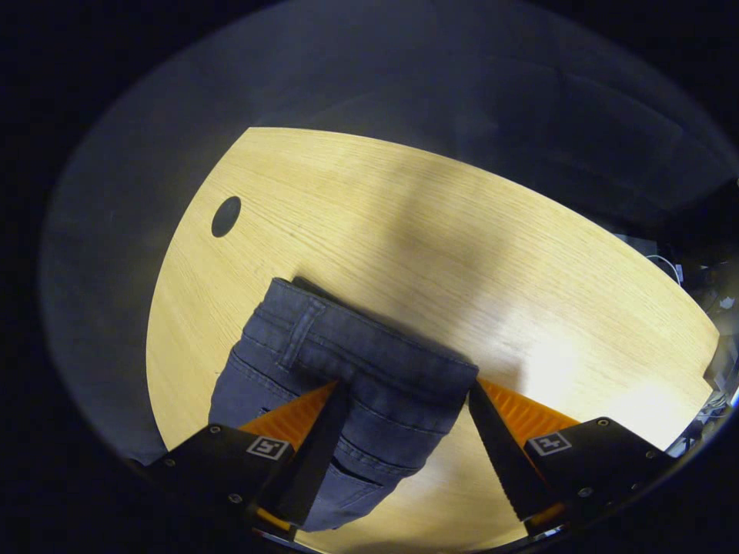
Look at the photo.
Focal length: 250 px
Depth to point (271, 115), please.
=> About 31.1 cm.
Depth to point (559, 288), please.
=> About 12.3 cm.
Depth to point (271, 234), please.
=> About 21.5 cm.
